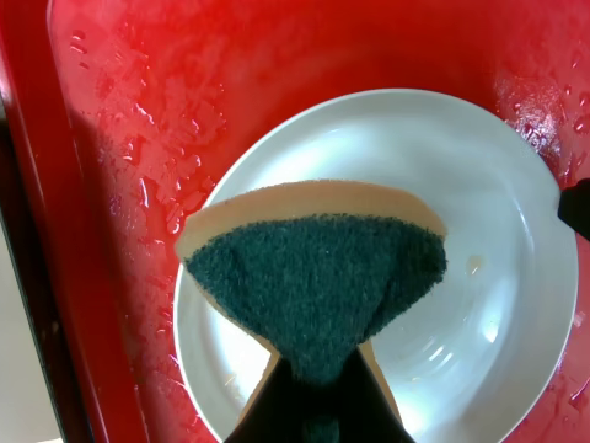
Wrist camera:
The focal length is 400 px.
(1) What's the z-distance of the point at [140, 161] from the camera, in inches? A rough figure will do.
Solution: 7 inches
(2) Give me the range from the camera to the point at [398, 55]. Give it in inches. A rough figure will do.
Solution: 7 inches
(3) Depth of the point at [339, 28] from the viewer, in inches? A rough figure will do.
Solution: 7 inches
(4) Would you say the point at [397, 121] lies more than 14 inches from where the camera is?
Solution: no
